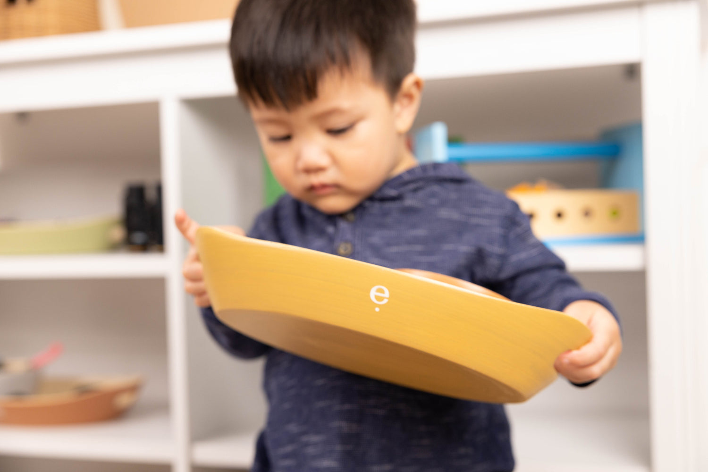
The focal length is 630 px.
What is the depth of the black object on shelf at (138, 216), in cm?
111.2
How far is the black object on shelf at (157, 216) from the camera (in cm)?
111.0
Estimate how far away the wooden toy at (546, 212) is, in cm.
88.6
